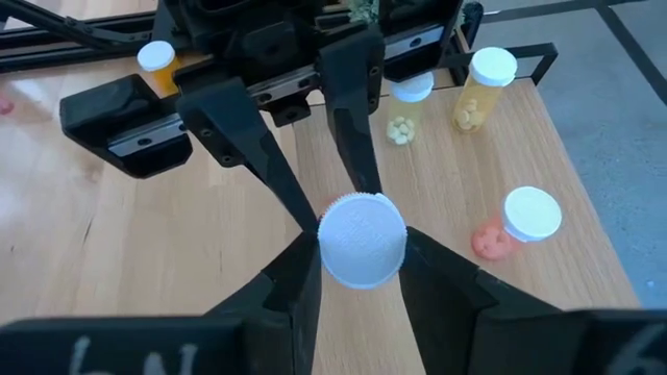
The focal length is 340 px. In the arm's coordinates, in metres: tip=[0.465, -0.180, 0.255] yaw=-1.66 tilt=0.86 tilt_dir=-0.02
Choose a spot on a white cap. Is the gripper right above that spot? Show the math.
White cap: at (362, 233)
Where the gripper would land: (362, 244)
Error right in the picture ≈ 0.000 m
Error up in the picture ≈ -0.002 m
Picture right, in the arm's axes = (cos(yaw), sin(yaw)) = (cos(-1.66), sin(-1.66)) = (-0.089, -0.996)
Picture up, in the arm's axes = (-sin(yaw), cos(yaw)) = (0.996, -0.089)
Move = error right · picture right + error up · picture up = 0.000 · (-0.089, -0.996) + (-0.002) · (0.996, -0.089) = (-0.002, 0.000) m
Target = tip + move = (0.465, -0.180) + (-0.002, 0.000) = (0.463, -0.180) m
Length of the move = √((-0.002)² + 0.000²) = 0.002 m
Lined up (within 0.02 m)? 0.002 < 0.02, so yes
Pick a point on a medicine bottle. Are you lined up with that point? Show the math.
Medicine bottle: at (411, 90)
Where the gripper would land: (362, 244)
Error right in the picture ≈ 0.034 m
Error up in the picture ≈ 0.112 m
Picture right, in the arm's axes = (cos(yaw), sin(yaw)) = (cos(-1.66), sin(-1.66)) = (-0.089, -0.996)
Picture up, in the arm's axes = (-sin(yaw), cos(yaw)) = (0.996, -0.089)
Move = error right · picture right + error up · picture up = 0.034 · (-0.089, -0.996) + 0.112 · (0.996, -0.089) = (0.109, -0.044) m
Target = tip + move = (0.465, -0.180) + (0.109, -0.044) = (0.574, -0.224) m
Length of the move = √(0.109² + (-0.044)²) = 0.118 m
Lined up (within 0.02 m)? 0.118 ≥ 0.02, so no
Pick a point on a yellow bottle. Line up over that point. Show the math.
Yellow bottle: at (492, 74)
Where the gripper would land: (362, 244)
Error right in the picture ≈ 0.085 m
Error up in the picture ≈ 0.124 m
Picture right, in the arm's axes = (cos(yaw), sin(yaw)) = (cos(-1.66), sin(-1.66)) = (-0.089, -0.996)
Picture up, in the arm's axes = (-sin(yaw), cos(yaw)) = (0.996, -0.089)
Move = error right · picture right + error up · picture up = 0.085 · (-0.089, -0.996) + 0.124 · (0.996, -0.089) = (0.116, -0.096) m
Target = tip + move = (0.465, -0.180) + (0.116, -0.096) = (0.581, -0.276) m
Length of the move = √(0.116² + (-0.096)²) = 0.151 m
Lined up before the move (within 0.02 m)? 0.151 ≥ 0.02, so no
